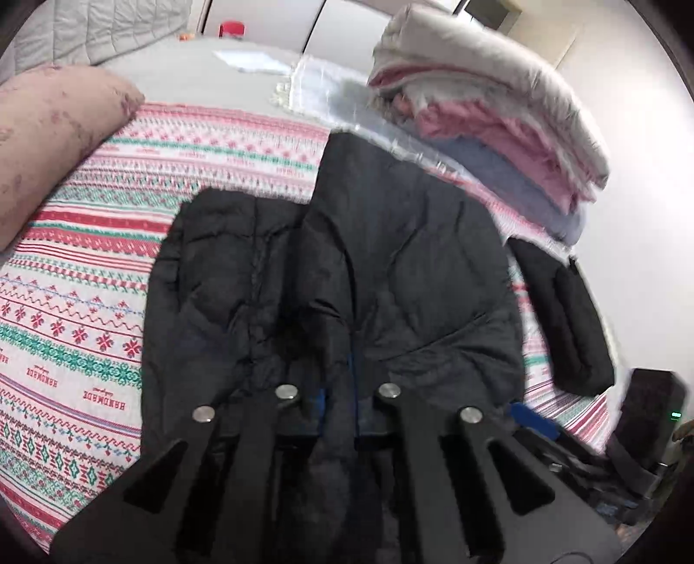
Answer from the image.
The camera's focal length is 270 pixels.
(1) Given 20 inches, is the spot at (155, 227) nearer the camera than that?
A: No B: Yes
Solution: B: Yes
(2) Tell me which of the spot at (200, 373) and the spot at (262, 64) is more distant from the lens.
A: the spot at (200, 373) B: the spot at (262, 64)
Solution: B: the spot at (262, 64)
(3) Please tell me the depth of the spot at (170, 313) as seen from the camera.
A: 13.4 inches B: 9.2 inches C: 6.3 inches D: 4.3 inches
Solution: C: 6.3 inches
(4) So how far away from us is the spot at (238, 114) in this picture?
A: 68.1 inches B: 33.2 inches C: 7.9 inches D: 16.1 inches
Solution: D: 16.1 inches
